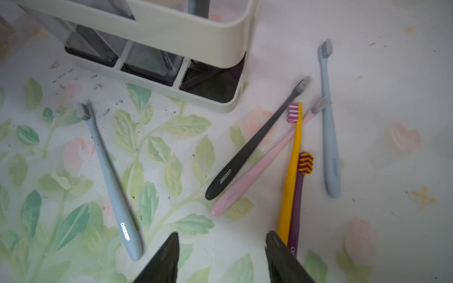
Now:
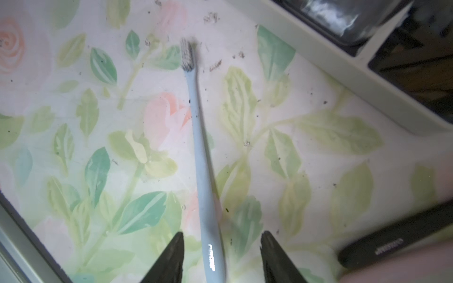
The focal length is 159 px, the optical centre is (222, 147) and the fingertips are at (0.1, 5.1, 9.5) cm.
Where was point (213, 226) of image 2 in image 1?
[124, 212]
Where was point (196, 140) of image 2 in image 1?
[101, 159]
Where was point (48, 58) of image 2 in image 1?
out of view
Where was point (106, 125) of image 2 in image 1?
[35, 173]
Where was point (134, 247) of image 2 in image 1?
[70, 255]
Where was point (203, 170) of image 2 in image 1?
[109, 177]
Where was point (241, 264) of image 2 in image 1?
[152, 230]
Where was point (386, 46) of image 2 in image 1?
[188, 77]
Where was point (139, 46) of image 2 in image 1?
[53, 115]
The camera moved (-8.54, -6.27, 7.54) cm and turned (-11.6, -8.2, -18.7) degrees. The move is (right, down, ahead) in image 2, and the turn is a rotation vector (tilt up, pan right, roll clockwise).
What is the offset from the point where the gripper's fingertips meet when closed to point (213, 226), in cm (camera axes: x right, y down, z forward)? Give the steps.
Match in image 1: (124, 212)
Lens distortion: small
Without the rotation = (124, 212) rotated by (11.6, 8.2, 18.7) degrees = (147, 147)
Shift in y = 147 - 226 = -79 px
Pixels from centre = 147 - 147 = 0 px
Depth = (focal length * move down - pixels from centre * move ahead) / shift = (159 * (-6.27) - 0 * 7.54) / (-79) = (-996.93 - 0) / (-79) = -996.93 / (-79) = 12.6 cm
Right of the camera: about -0.7 cm
Down from the camera: about 5.8 cm
Offset = (right, down, depth) - fingertips = (-0.7, 5.8, 12.6) - (0.1, 5.1, 9.5) = (-0.8, 0.7, 3.1) cm
Would the fingertips close on that exact spot? no
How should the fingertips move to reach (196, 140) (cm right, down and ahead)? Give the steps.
Match in image 1: (101, 159)
Lens distortion: small
Without the rotation = (101, 159) rotated by (11.6, 8.2, 18.7) degrees = (138, 94)
Shift in x = 138 - 196 = -58 px
Pixels from centre = 138 - 222 = -84 px
Depth = (focal length * move right - pixels from centre * move ahead) / shift = (159 * (-8.54) - (-84) * 7.54) / (-58) = (-1357.86 - (-633.36)) / (-58) = -724.5 / (-58) = 12.5 cm
Right of the camera = (x - centre x) * depth / focal length = (196 - 222) * 12.5 / 159 = -2.0 cm
Down from the camera = (y - centre y) * depth / focal length = (140 - 147) * 12.5 / 159 = -0.6 cm
Offset = (right, down, depth) - fingertips = (-2.0, -0.6, 12.5) - (0.1, 5.1, 9.5) = (-2.1, -5.7, 3.0) cm
Would the fingertips close on that exact spot? no
